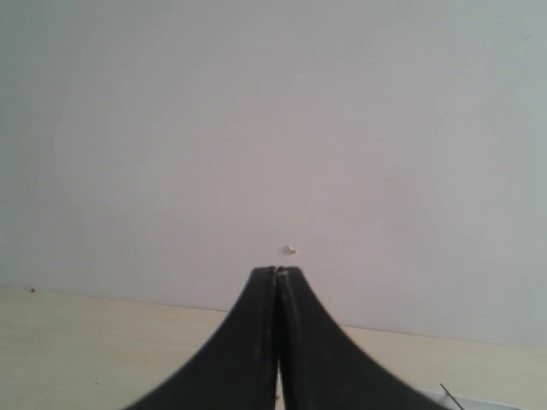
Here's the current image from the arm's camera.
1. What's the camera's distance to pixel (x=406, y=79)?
Its depth is about 629 mm.
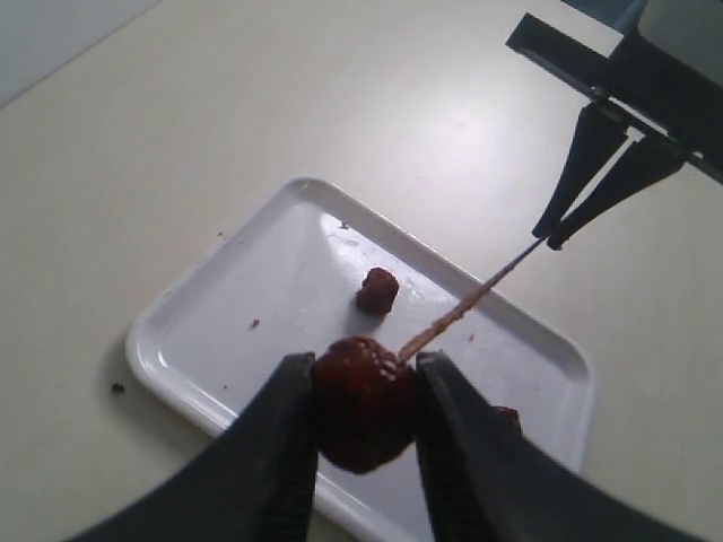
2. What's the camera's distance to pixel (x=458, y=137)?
Its depth is about 522 mm.
